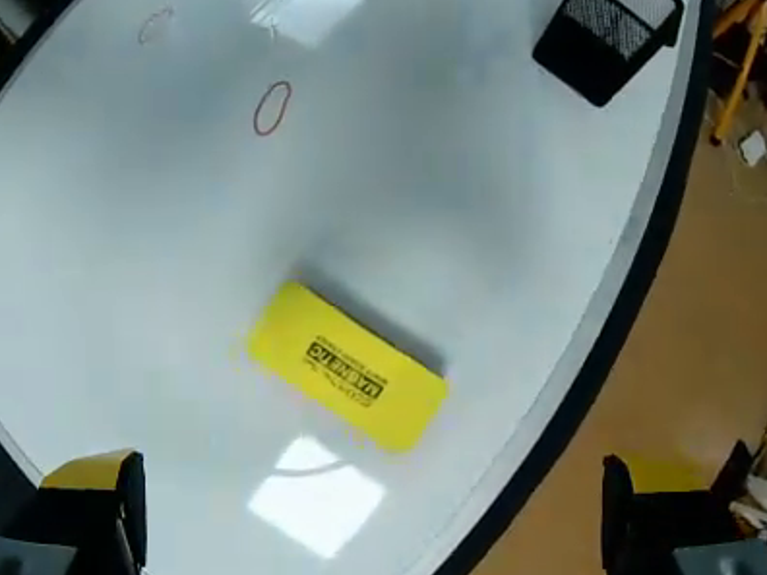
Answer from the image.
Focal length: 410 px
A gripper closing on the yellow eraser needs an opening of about 5 cm.
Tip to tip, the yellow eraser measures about 11 cm.
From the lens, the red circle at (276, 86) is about 26 cm away.
